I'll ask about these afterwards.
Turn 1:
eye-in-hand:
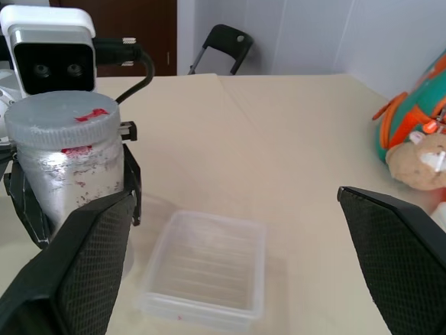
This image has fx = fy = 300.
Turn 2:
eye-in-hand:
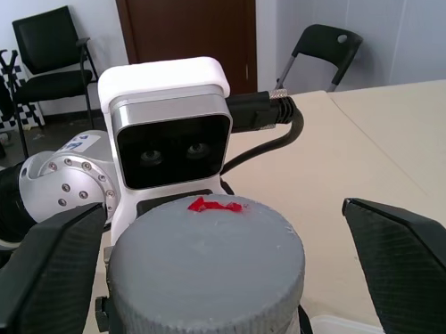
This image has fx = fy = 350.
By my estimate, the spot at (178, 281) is 7.3 centimetres from the camera.
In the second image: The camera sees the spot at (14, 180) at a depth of 22.2 centimetres.
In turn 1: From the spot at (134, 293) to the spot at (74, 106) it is 18.9 centimetres.
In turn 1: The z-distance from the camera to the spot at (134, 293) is 26.9 centimetres.
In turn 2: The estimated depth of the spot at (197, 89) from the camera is 12.4 centimetres.
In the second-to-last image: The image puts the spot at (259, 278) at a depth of 29.5 centimetres.
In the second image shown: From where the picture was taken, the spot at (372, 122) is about 55.6 centimetres away.
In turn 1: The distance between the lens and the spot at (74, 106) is 14.8 centimetres.
